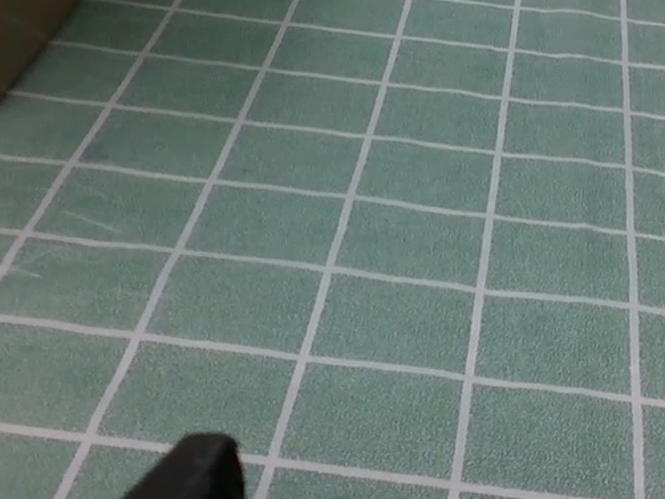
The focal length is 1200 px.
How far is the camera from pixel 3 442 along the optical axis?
0.318 meters

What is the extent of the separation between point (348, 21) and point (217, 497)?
1.369 ft

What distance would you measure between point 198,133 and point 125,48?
68mm

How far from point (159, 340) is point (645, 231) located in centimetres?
16.2

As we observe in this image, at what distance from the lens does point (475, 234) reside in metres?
0.390

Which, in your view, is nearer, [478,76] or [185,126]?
[185,126]

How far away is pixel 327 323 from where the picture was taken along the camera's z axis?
0.355 m

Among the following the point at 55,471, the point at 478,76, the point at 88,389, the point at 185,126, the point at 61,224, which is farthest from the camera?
the point at 478,76

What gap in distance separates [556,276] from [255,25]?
19.0cm

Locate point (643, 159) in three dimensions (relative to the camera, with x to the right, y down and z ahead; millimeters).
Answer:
(113, -32, 428)

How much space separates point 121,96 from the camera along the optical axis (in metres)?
0.452

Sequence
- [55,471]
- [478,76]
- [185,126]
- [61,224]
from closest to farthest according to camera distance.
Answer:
[55,471]
[61,224]
[185,126]
[478,76]

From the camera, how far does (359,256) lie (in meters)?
0.380

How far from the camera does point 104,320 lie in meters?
0.355

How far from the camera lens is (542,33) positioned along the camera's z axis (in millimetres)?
503

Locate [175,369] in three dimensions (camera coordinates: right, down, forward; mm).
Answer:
(-43, 33, 339)

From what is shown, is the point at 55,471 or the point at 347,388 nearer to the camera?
the point at 55,471

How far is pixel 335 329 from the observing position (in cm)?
35.3

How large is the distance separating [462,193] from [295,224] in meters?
0.060

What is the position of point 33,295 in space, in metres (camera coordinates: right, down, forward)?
(-0.086, 0.013, 0.363)

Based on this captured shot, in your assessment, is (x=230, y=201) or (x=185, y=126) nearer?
(x=230, y=201)

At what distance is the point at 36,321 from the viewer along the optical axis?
13.90 inches

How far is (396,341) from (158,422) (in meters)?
0.071
